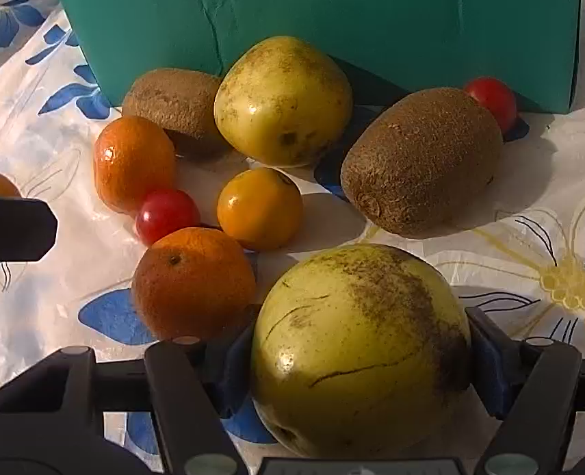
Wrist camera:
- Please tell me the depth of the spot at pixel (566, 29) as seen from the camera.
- ~17.8 centimetres.
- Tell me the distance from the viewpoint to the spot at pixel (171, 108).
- ~23.7 centimetres.
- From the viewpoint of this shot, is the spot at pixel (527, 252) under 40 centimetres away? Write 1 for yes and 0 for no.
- 1
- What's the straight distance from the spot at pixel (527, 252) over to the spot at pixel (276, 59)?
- ~12.2 centimetres.
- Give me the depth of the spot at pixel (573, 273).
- ~15.9 centimetres.
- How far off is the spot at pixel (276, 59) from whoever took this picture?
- ~19.6 centimetres.
